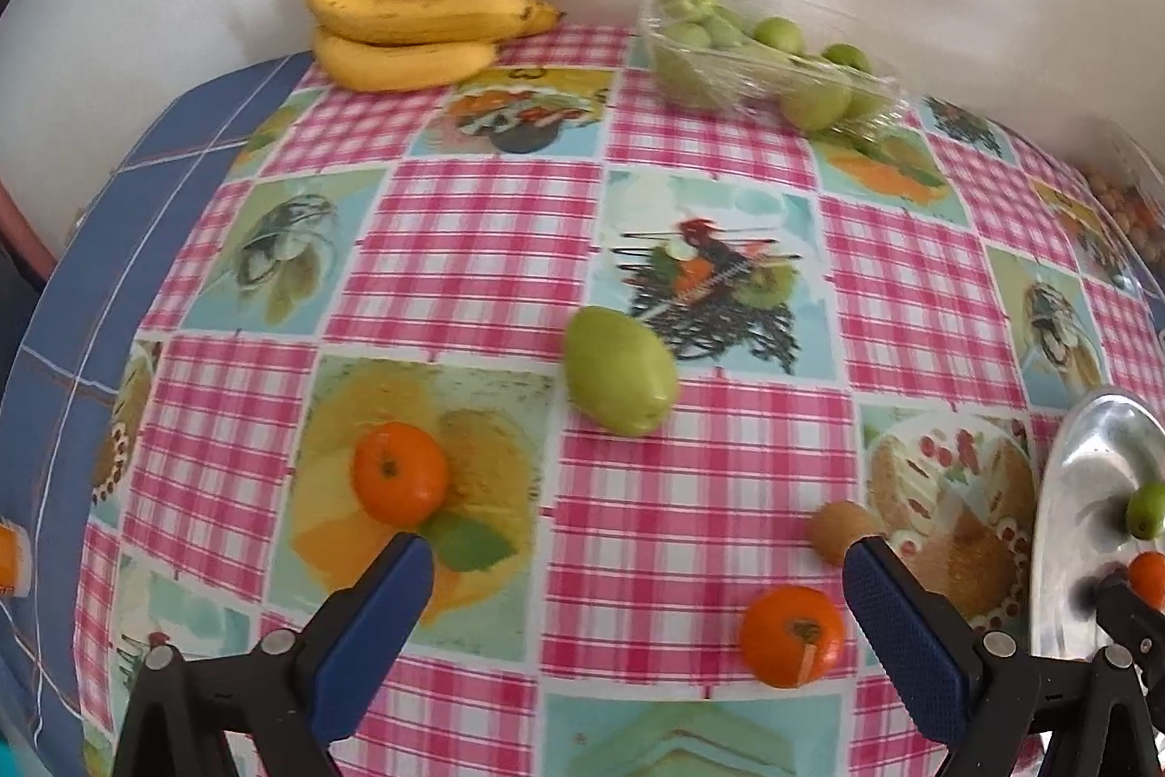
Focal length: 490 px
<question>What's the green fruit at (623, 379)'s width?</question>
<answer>Approximately 48mm</answer>
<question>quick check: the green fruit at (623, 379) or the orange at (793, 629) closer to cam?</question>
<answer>The orange</answer>
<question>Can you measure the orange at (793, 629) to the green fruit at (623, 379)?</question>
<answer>Approximately 101mm</answer>
